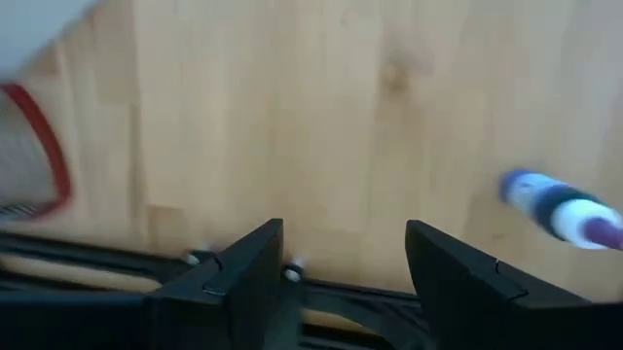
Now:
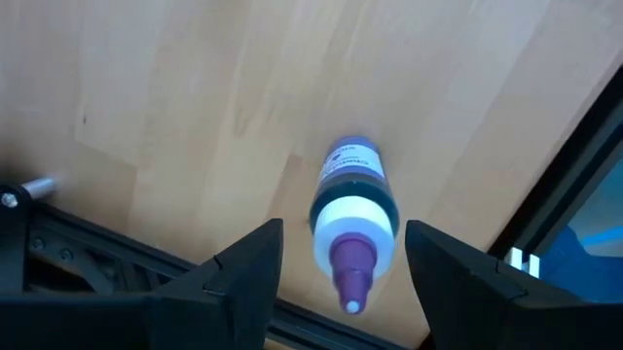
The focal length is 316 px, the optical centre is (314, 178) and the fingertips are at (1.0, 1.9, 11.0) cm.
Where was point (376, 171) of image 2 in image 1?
[563, 184]
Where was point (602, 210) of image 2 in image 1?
out of view
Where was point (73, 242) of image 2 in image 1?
[335, 296]
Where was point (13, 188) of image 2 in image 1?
[290, 266]
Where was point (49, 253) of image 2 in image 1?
[320, 308]
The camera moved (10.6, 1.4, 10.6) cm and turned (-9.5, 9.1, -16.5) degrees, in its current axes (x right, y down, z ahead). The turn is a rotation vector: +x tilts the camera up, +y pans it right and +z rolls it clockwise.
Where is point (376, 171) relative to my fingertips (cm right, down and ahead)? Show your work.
Same point in image 1: (563, 184)
Lens distortion: small
With the camera's turn undone = (563, 184) rotated by (9.5, -9.1, 16.5) degrees = (486, 191)
Parallax in x = 486 - 376 = 110 px
Pixels from centre = 486 - 314 = 172 px
Depth = (focal length * move right - pixels from centre * move ahead) / parallax = (316 * 10.6 - 172 * 10.6) / 110 = (3349.6 - 1823.2) / 110 = 1526.4 / 110 = 13.9 cm
Right of the camera = (x - centre x) * depth / focal length = (376 - 314) * 13.9 / 316 = 2.7 cm
Down from the camera = (y - centre y) * depth / focal length = (171 - 178) * 13.9 / 316 = -0.3 cm
Offset = (right, down, depth) - fingertips = (2.7, -0.3, 13.9) - (1.0, 1.9, 11.0) = (1.7, -2.2, 2.9) cm
If I closed now, would that point be between the fingertips? no
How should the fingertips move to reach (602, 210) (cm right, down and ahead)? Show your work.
Same point in image 1: out of view, so can't triangulate
Depth by eye ~ 18.5 cm
Right of the camera ~ 17.1 cm
Down from the camera ~ 1.9 cm
Offset = (right, down, depth) - fingertips = (17.1, 1.9, 18.5) - (1.0, 1.9, 11.0) = (16.1, 0.0, 7.5) cm
If I closed now, would that point be between the fingertips? no
